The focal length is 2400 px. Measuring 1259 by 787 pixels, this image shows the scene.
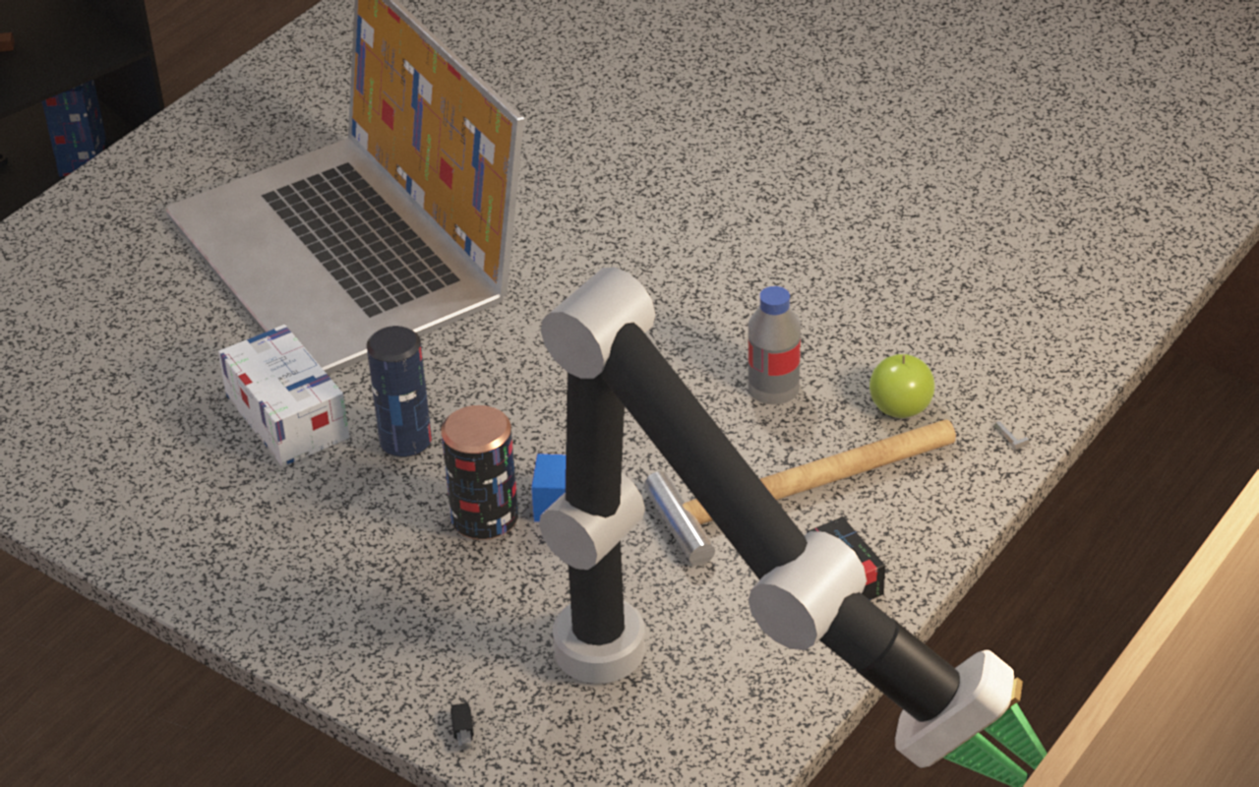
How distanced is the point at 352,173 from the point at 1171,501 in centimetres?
119.9

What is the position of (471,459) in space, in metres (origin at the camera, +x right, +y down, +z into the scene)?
(-0.147, 0.062, 2.234)

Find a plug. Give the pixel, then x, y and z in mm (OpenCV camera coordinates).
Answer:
(462, 725), at (-147, 293, 2117)

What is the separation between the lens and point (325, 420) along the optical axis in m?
2.391

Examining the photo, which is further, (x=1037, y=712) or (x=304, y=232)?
(x=1037, y=712)

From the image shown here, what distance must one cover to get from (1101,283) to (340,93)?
0.941 meters

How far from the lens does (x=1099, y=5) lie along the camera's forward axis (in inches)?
117.37

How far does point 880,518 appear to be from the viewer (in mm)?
2313

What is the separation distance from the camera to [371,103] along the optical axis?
2722 millimetres

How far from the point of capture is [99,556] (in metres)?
2.308

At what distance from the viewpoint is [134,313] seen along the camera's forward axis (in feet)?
8.480

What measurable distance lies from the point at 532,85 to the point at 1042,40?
0.624m

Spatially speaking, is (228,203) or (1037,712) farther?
(1037,712)

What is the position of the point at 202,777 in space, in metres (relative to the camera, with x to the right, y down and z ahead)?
(-0.515, 0.463, 2.889)

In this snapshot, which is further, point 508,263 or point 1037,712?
point 1037,712

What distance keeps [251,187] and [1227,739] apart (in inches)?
49.95

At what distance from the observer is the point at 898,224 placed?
266.0 cm

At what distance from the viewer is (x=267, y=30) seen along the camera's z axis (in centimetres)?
412.5

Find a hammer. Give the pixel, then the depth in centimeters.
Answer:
(790, 482), 232.4 centimeters
